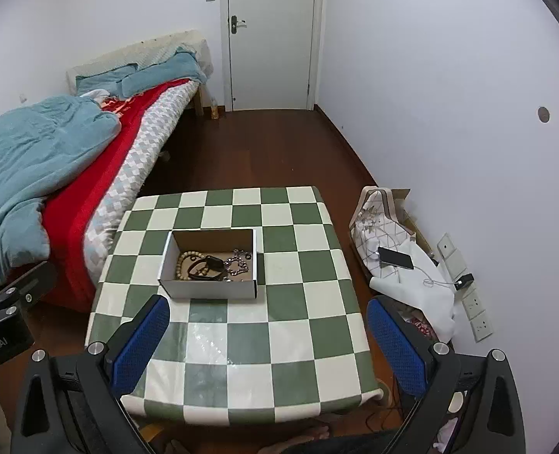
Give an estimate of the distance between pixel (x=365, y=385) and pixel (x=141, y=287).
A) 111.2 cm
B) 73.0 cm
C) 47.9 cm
C) 47.9 cm

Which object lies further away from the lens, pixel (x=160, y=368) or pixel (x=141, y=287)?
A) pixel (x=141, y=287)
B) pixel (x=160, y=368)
A) pixel (x=141, y=287)

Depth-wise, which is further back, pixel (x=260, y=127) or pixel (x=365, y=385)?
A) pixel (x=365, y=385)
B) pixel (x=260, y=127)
B) pixel (x=260, y=127)

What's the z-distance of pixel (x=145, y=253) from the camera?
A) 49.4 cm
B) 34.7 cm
A) 49.4 cm

